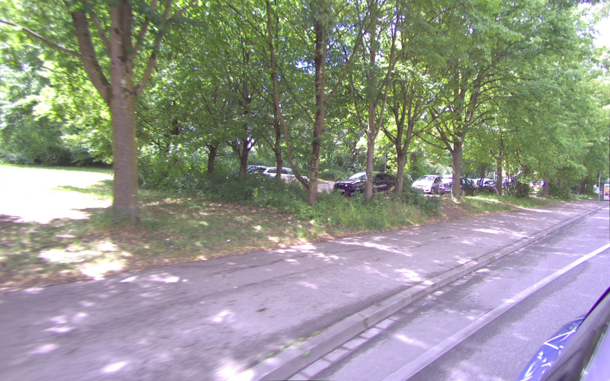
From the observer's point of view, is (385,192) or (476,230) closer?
(476,230)

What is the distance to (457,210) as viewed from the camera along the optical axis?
46.3ft

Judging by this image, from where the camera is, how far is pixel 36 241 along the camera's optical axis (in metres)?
5.07

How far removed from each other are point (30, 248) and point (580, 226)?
17218mm

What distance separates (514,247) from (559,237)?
135 inches

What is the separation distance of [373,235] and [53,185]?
1293 cm

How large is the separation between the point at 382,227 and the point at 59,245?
7397mm

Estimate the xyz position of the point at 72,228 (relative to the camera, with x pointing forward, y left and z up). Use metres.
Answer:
(5.72, 4.14, -0.73)

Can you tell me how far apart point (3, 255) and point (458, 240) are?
8.95 m

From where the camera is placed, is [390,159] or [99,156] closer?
[99,156]

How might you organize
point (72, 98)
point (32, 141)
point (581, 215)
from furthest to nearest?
point (32, 141), point (581, 215), point (72, 98)

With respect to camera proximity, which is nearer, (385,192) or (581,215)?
(385,192)

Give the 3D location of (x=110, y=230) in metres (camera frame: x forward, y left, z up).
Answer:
(5.72, 3.46, -0.77)

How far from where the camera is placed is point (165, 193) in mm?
12161

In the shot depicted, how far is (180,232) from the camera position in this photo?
6.32 metres

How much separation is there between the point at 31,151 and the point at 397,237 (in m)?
31.4

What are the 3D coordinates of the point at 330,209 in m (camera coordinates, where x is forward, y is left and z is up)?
(9.54, -0.89, -0.64)

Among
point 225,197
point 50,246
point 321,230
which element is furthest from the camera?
point 225,197

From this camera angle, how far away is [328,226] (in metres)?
8.40

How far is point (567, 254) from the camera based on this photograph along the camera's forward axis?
722 centimetres

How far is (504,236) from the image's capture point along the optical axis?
8.88 m

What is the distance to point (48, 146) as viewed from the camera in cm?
2634

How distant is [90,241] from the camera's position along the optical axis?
524cm
